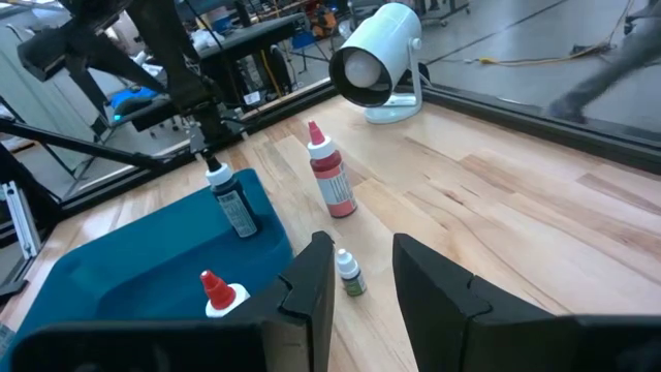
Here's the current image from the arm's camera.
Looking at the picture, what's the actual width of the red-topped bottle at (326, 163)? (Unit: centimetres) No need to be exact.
3 centimetres
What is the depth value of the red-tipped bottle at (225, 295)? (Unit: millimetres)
203 millimetres
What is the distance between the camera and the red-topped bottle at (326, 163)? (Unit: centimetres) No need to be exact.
36 centimetres
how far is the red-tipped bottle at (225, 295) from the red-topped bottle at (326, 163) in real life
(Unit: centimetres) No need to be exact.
19 centimetres
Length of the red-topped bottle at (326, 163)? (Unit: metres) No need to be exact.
0.12 metres
